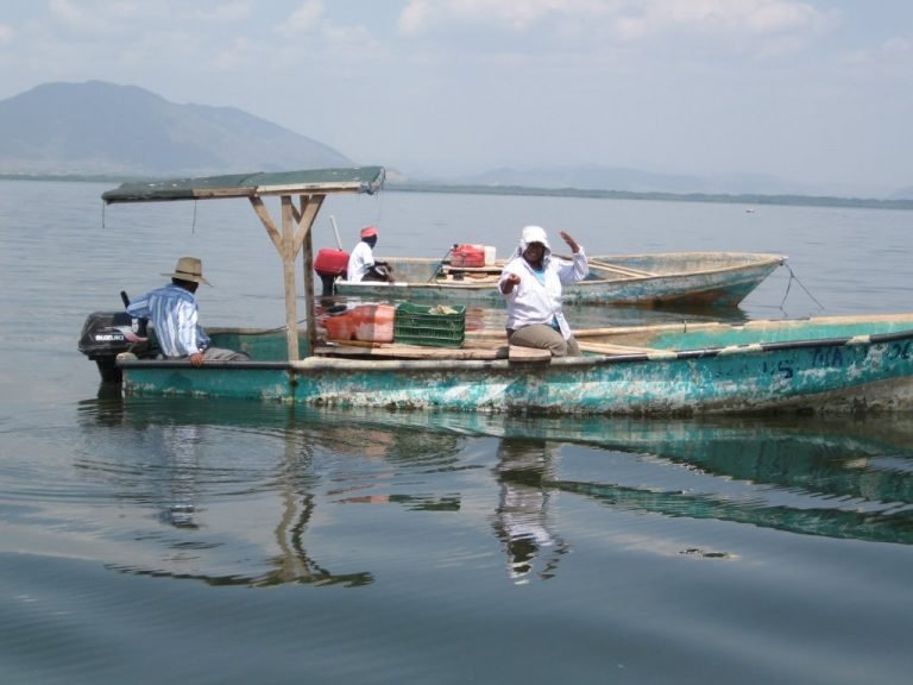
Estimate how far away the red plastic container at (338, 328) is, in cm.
1197.7
